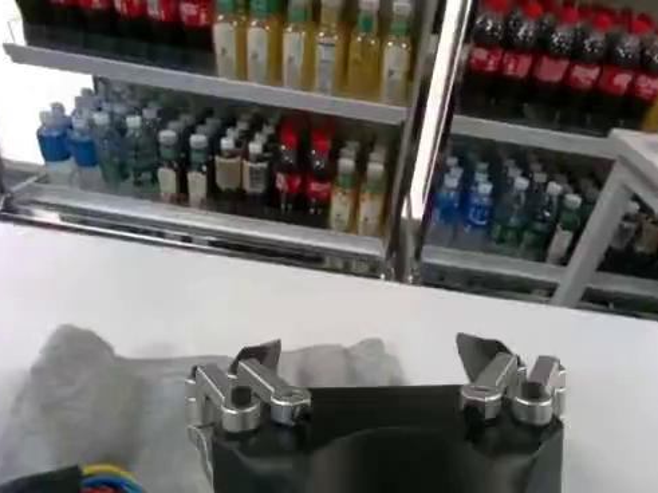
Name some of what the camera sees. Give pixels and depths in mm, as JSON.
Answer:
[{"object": "shirt", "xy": [75, 394], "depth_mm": 208}]

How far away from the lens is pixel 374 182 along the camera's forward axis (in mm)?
1061

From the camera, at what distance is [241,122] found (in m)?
1.180

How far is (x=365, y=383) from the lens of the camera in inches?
8.92

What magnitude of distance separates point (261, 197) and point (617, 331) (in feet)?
3.054

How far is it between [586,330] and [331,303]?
17.2cm

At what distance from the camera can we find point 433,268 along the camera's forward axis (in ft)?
3.454

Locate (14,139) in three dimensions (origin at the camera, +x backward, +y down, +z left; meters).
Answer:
(-1.873, -0.426, 1.261)

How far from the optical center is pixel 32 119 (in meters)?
1.826

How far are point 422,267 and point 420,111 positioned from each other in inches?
14.53

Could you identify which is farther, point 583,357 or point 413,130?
point 413,130

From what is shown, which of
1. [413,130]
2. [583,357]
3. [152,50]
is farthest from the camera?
[152,50]

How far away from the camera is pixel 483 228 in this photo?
1.079 m

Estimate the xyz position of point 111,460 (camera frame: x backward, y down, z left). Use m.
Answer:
(-0.184, 0.087, 0.088)

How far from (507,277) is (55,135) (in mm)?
1146

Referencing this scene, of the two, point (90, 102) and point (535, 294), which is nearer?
point (535, 294)

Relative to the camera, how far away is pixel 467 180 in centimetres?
109.5

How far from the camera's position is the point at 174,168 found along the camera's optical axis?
1.117m
